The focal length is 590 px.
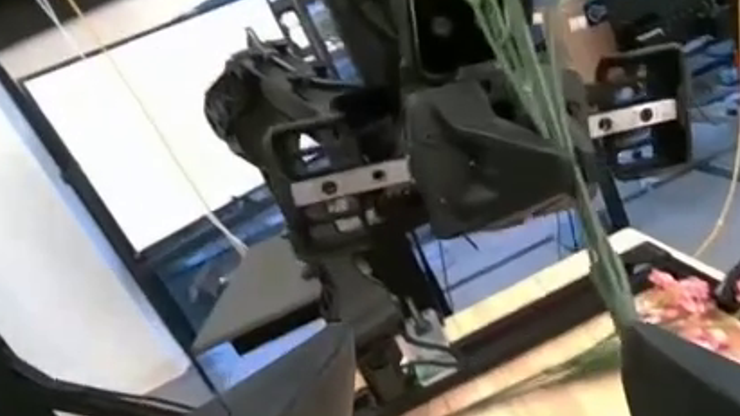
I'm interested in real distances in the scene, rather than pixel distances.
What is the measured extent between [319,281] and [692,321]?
40.1cm

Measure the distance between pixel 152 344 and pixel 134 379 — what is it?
23.0cm

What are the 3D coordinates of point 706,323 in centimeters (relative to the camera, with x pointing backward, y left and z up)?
(-55.0, -34.1, -11.6)

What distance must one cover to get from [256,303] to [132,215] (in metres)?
2.00

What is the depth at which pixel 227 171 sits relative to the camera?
305.8 cm

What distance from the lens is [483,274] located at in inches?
117.64

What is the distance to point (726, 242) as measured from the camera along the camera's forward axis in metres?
2.23

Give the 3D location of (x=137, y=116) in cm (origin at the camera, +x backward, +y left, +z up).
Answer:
(-290.6, 106.9, 42.1)

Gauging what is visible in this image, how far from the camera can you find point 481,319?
2.674 ft

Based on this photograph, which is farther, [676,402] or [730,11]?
[730,11]

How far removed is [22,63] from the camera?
11.073 ft

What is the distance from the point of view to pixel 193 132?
2.99 metres

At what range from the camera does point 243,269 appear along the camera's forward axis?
146.4cm

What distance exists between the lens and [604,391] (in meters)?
0.55

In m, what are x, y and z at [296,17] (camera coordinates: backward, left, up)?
(-3.441, 0.400, 1.067)

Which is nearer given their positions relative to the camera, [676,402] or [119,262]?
[676,402]

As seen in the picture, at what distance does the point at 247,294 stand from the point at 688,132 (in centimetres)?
109.8

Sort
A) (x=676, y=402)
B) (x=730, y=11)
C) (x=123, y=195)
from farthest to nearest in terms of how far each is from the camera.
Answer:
(x=123, y=195) > (x=730, y=11) > (x=676, y=402)

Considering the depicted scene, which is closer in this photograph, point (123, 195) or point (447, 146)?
point (447, 146)

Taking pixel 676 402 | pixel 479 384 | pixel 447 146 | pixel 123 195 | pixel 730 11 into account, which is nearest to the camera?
pixel 676 402

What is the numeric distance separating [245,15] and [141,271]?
1.44 m

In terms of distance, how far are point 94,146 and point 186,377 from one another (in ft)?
4.76

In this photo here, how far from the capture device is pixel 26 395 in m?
0.65
